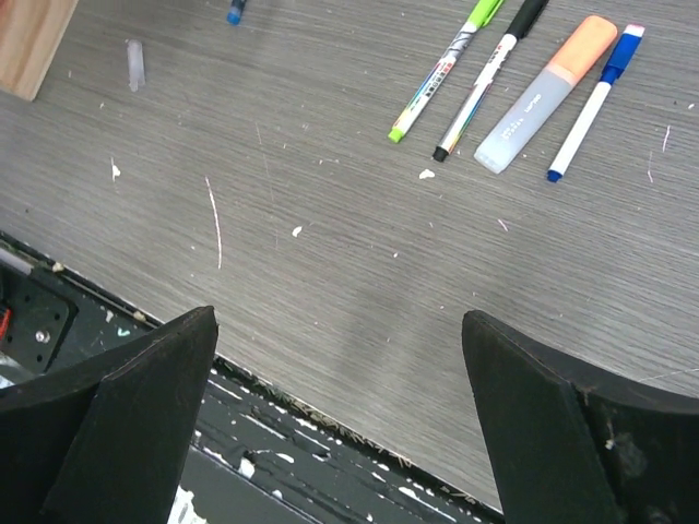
In the camera image, which one lacks the other on its right side: the blue-ended pen located at <631, 35> or the green cap located at <482, 19>? the blue-ended pen
To tow the blue-ended pen located at <631, 35> further from the centre of the photo, which side of it should the rope be tied to, right or left? right
